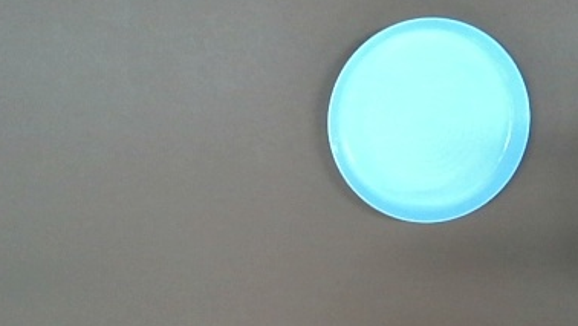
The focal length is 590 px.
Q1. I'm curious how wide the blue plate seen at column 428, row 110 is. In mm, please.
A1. around 187 mm

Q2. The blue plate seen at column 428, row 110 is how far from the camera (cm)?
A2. around 55.9 cm

